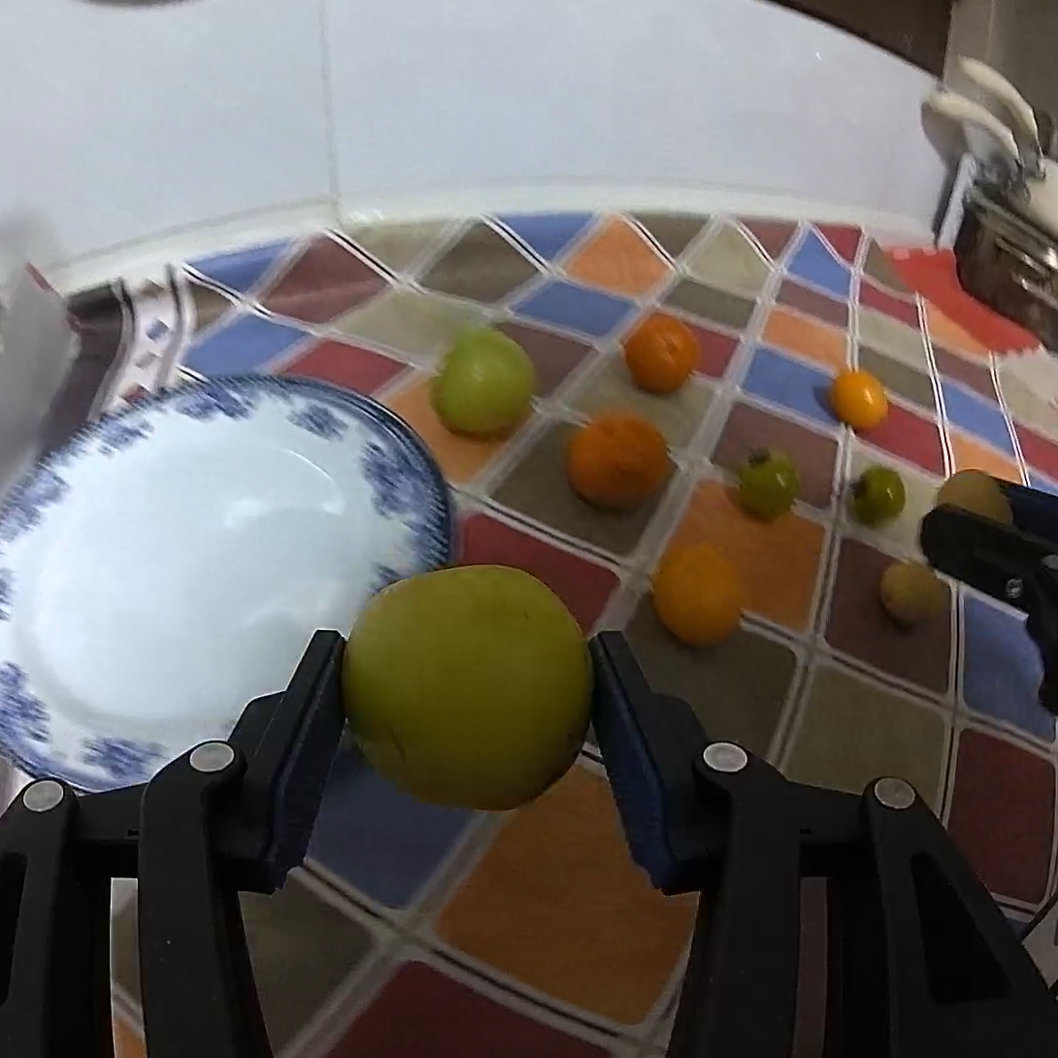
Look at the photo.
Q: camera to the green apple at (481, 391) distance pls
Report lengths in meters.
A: 0.255m.
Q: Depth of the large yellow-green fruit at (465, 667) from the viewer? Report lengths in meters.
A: 0.096m.
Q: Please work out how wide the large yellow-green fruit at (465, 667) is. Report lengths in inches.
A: 1.8in.
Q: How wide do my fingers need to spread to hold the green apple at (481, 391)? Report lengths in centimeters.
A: 4.3cm.
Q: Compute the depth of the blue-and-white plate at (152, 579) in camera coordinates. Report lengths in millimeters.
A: 215mm.
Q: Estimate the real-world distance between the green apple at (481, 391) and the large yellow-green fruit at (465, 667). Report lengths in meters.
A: 0.175m.
